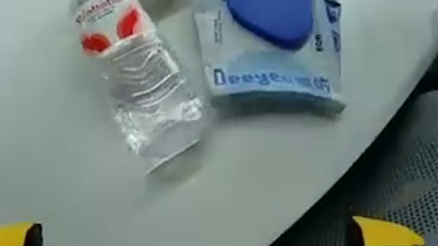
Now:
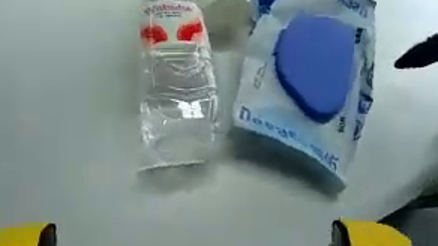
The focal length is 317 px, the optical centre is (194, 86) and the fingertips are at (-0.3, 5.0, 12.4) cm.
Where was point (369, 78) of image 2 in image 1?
out of view
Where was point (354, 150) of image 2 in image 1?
[340, 62]
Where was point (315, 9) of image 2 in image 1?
out of view
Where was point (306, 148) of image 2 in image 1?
[292, 85]
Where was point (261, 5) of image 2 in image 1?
out of view
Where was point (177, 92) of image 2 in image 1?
[143, 96]
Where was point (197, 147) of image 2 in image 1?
[185, 133]
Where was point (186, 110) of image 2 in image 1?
[160, 104]
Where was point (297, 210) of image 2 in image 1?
[301, 147]
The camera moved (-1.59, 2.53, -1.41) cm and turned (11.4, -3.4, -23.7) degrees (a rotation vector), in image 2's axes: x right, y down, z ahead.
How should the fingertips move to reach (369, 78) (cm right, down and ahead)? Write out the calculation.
In image 1: out of view, so can't triangulate
Depth by eye ~ 27.1 cm
Right of the camera ~ 16.8 cm
Down from the camera ~ -0.7 cm
Offset = (right, down, depth) - fingertips = (16.8, -0.7, 27.1) - (-0.3, 5.0, 12.4) = (17.1, -5.7, 14.7) cm
Between the fingers? no
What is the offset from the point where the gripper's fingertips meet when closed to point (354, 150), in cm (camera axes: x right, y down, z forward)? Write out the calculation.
In image 1: (340, 62)
Lens distortion: too large to triangulate
Depth by eye ~ 23.9 cm
Right of the camera ~ 13.5 cm
Down from the camera ~ 5.4 cm
Offset = (right, down, depth) - fingertips = (13.5, 5.4, 23.9) - (-0.3, 5.0, 12.4) = (13.8, 0.4, 11.5) cm
Between the fingers? no
